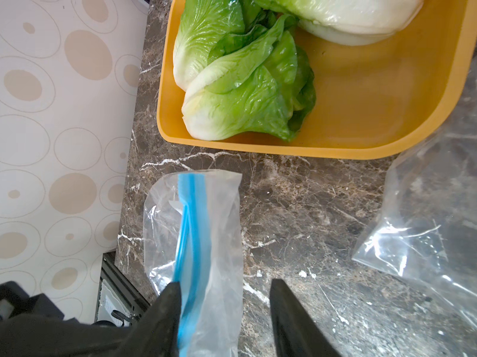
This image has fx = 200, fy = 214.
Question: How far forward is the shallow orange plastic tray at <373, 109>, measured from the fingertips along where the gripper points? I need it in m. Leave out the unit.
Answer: 0.156

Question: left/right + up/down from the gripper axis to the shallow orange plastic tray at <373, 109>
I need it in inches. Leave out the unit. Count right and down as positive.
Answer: (6.1, -2.1)

